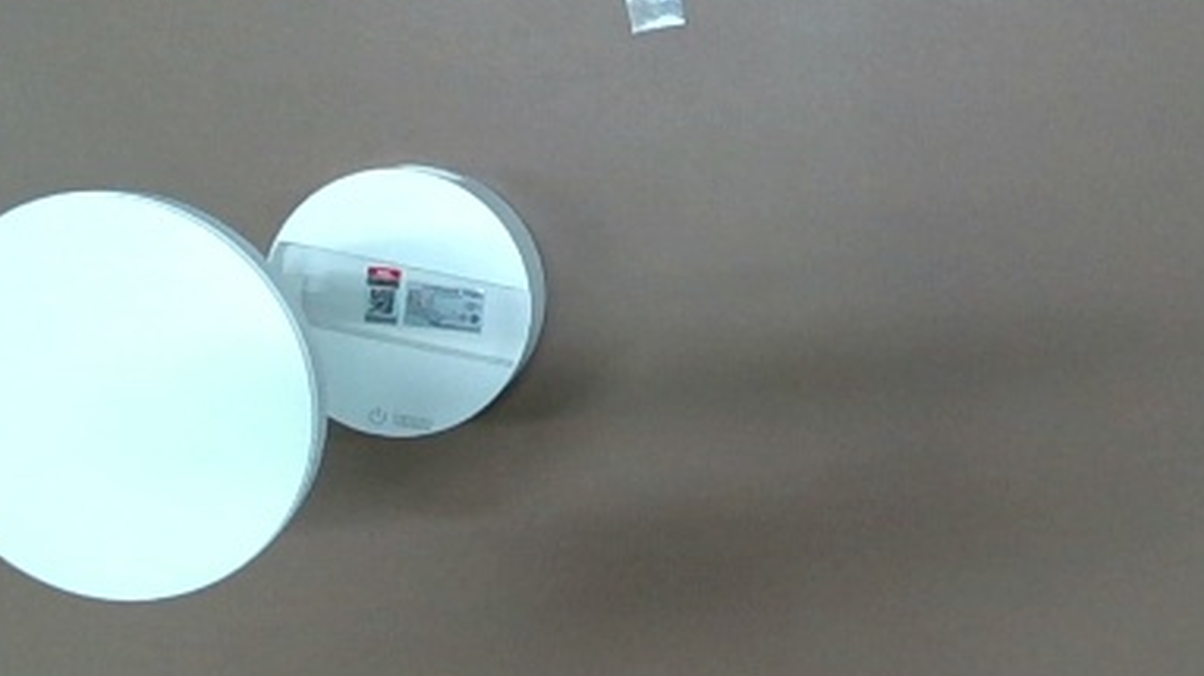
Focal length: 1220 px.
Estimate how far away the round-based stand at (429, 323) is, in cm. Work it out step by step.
Real size ≈ 11.4 cm
Opposite edges: (370, 171), (467, 420)
Apparent size = √((467 - 370)² + (420 - 171)²) = 267 px
Depth = focal length · real size / apparent size = 1220 · 11.4 / 267 = 52.1 cm
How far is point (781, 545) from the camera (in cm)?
56.8
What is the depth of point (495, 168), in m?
0.548
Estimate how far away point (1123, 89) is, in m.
0.540
